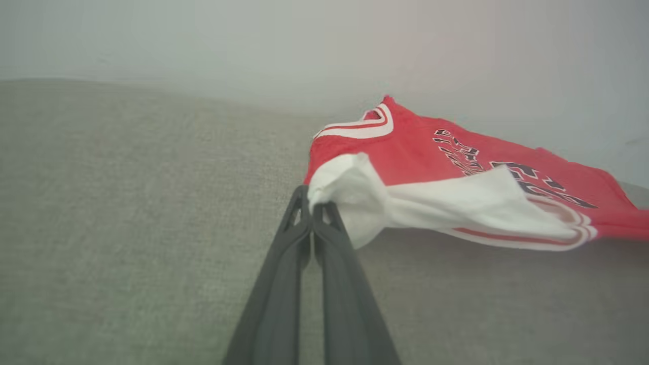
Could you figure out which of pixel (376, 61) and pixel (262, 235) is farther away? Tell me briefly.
Looks like pixel (376, 61).
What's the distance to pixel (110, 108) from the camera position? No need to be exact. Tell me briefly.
Looks like 0.24 metres.
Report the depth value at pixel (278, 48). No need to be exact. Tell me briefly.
Pixel (278, 48) sits about 0.40 metres away.
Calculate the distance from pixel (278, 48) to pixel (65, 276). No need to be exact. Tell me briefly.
~0.38 metres
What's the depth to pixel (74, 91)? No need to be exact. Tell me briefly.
The camera is 0.25 metres from pixel (74, 91).
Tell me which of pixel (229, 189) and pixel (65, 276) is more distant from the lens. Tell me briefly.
Pixel (229, 189), it's more distant.
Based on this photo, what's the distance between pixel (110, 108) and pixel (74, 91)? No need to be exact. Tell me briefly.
Just about 0.06 metres.
